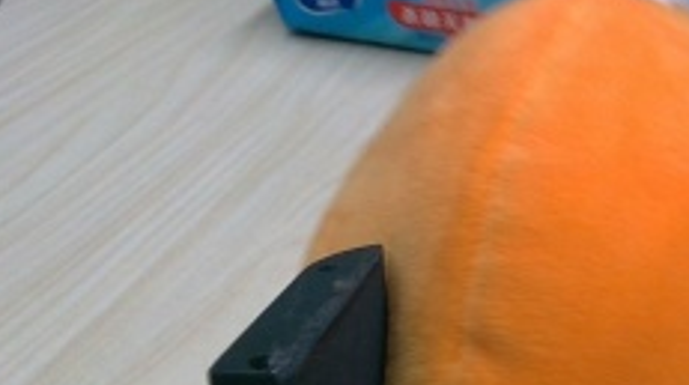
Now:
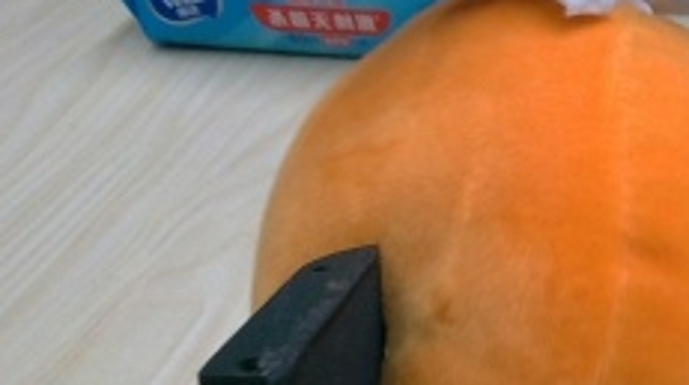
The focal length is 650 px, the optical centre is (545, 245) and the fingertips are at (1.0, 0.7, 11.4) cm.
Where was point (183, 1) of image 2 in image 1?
out of view
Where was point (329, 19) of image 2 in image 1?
[458, 20]
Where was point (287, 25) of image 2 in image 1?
[418, 23]
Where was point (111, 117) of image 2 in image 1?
[250, 94]
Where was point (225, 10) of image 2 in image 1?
[362, 4]
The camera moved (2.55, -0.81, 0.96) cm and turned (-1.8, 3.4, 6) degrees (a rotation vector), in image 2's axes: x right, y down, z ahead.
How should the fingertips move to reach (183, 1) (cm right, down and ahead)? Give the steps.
Match in image 1: out of view, so can't triangulate
Estimated depth ~ 28.0 cm
Right of the camera ~ -15.8 cm
Down from the camera ~ -10.6 cm
From the fingertips = (right, down, depth) - fingertips = (-15.8, -10.6, 28.0) - (1.0, 0.7, 11.4) = (-16.8, -11.3, 16.6) cm
Would the fingertips close on that exact spot? no
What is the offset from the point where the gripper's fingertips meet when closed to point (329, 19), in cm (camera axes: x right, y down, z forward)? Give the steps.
Match in image 1: (458, 20)
Lens distortion: small
Corrected for the turn = (458, 20) rotated by (1.8, -3.4, -6) degrees = (392, 7)
Shift in x = 392 - 329 = 63 px
Pixels from centre = 392 - 545 = -153 px
Depth = (focal length * move right - pixels from centre * move ahead) / shift = (650 * 2.55 - (-153) * 0.96) / 63 = (1657.5 - (-146.88)) / 63 = 1804.38 / 63 = 28.6 cm
Right of the camera = (x - centre x) * depth / focal length = (329 - 545) * 28.6 / 650 = -9.5 cm
Down from the camera = (y - centre y) * depth / focal length = (19 - 245) * 28.6 / 650 = -9.9 cm
From the fingertips = (right, down, depth) - fingertips = (-9.5, -9.9, 28.6) - (1.0, 0.7, 11.4) = (-10.5, -10.6, 17.2) cm
Would the fingertips close on that exact spot? no
